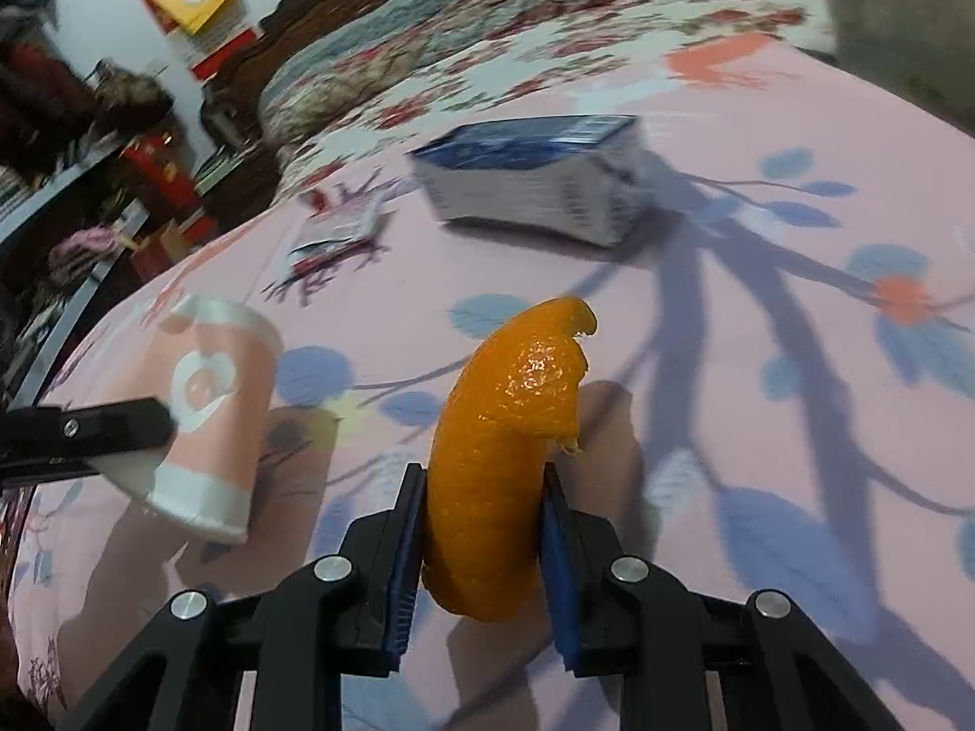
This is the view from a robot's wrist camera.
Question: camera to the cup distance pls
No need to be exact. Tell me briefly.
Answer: About 15cm.

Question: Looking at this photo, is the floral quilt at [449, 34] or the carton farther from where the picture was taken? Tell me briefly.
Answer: Probably the floral quilt.

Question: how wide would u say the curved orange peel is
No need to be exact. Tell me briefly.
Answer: Something like 3cm.

